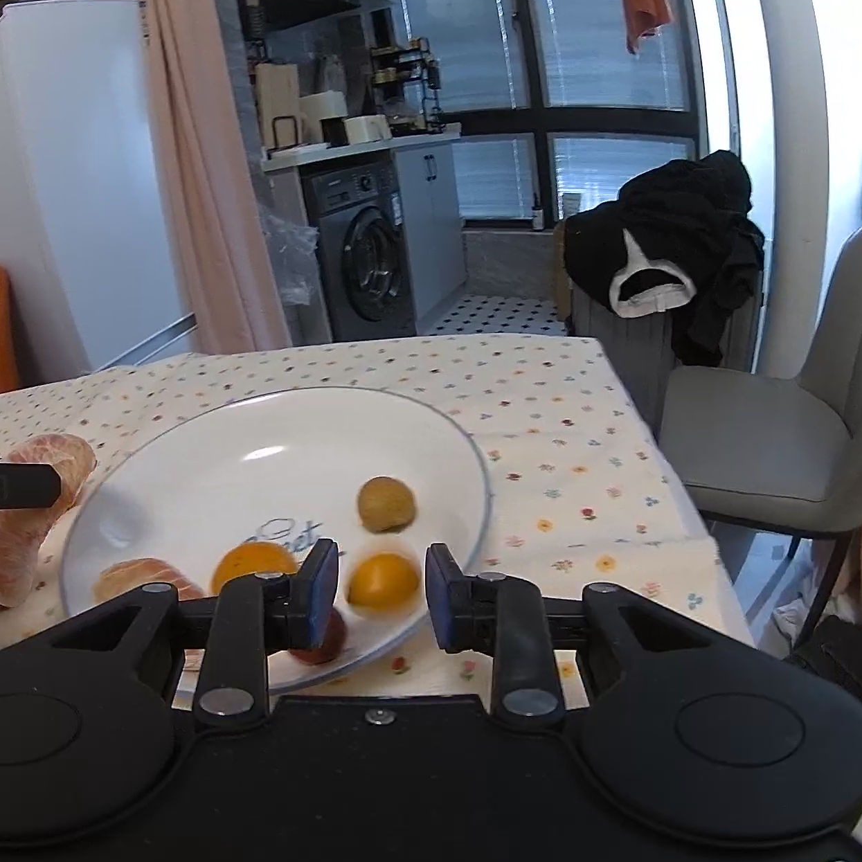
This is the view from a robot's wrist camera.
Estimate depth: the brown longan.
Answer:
Around 0.24 m
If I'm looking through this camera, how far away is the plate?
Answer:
Around 0.25 m
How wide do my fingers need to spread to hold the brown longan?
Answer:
Around 0.03 m
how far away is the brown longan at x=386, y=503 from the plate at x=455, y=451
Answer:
Around 0.04 m
